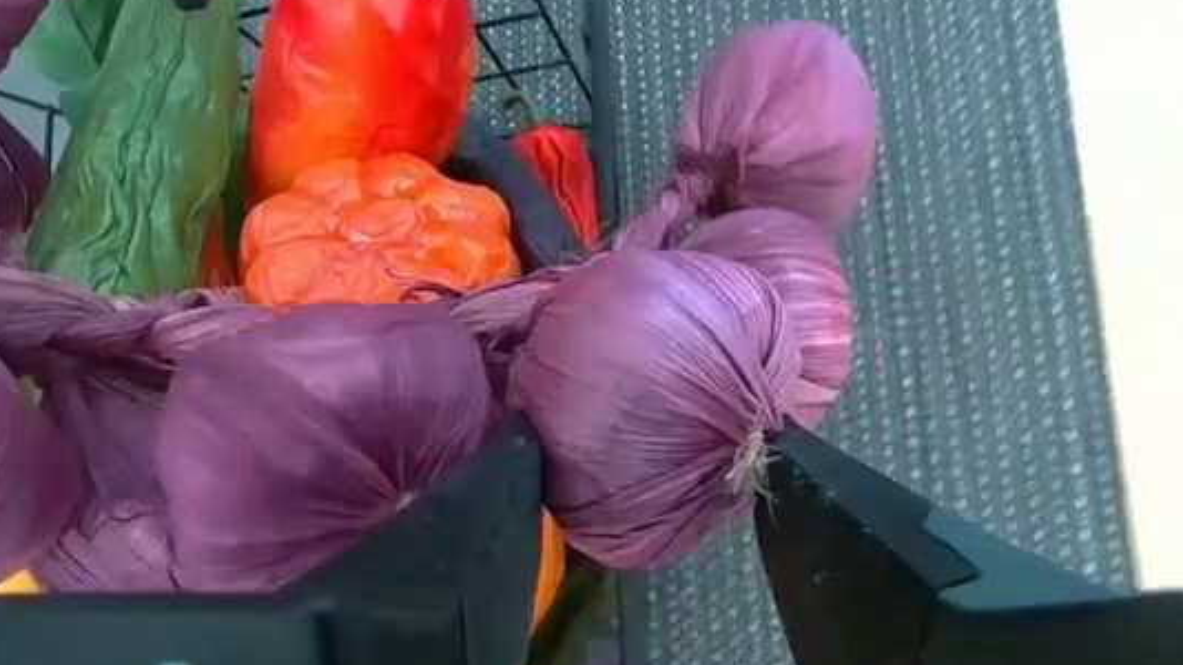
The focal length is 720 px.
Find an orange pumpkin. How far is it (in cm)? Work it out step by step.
Location: (377, 227)
Opposite edges: (243, 244), (507, 216)
Apparent span = √((507 − 243)² + (244 − 216)²) = 265 px
True span ≈ 6.7 cm
Depth = focal length × true span / apparent span = 720 × 6.7 / 265 = 18.2 cm
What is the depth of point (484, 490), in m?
0.077
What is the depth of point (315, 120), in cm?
18.7
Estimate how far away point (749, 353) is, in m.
0.101
